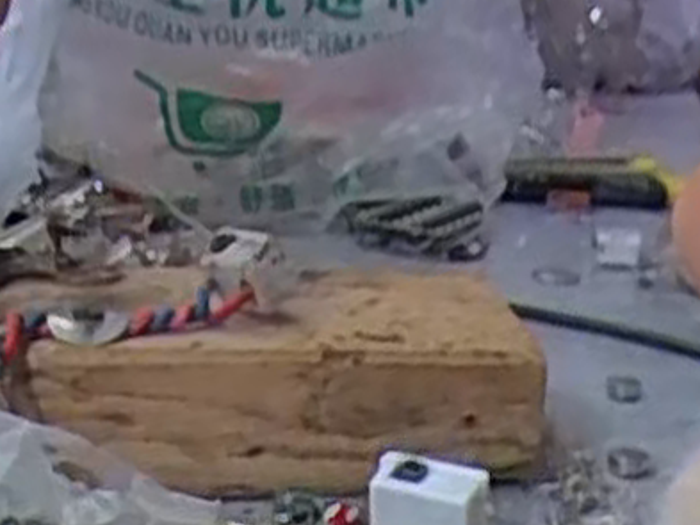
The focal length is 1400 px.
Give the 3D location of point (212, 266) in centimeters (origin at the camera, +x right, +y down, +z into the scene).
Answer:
(-3.6, 0.1, 36.5)

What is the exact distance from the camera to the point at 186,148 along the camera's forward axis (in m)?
0.599

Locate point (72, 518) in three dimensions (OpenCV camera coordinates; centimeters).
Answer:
(-5.2, 4.8, 26.5)

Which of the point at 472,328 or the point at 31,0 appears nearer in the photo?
the point at 472,328

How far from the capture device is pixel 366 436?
35.2 centimetres

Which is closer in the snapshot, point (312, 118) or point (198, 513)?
point (198, 513)

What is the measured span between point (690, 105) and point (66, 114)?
2.659 ft

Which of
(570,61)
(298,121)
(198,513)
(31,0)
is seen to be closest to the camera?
(198,513)

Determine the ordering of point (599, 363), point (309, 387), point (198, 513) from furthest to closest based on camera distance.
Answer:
point (599, 363), point (309, 387), point (198, 513)

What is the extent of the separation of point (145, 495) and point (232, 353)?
76mm

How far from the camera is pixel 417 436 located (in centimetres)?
35.4

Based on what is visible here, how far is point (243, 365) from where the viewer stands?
0.342m

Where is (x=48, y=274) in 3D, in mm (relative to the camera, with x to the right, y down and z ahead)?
(-83, 3, 389)

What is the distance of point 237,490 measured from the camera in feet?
1.144

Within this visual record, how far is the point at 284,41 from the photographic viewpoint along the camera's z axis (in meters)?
0.591

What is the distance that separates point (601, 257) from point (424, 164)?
9.6cm

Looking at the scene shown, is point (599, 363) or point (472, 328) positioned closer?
point (472, 328)

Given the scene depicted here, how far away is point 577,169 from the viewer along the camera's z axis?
0.757 metres

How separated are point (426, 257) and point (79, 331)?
29.2 cm

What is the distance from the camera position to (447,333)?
370 mm

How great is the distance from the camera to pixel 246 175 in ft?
2.039

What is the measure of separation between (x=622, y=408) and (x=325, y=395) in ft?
0.416

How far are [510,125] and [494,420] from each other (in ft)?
1.192
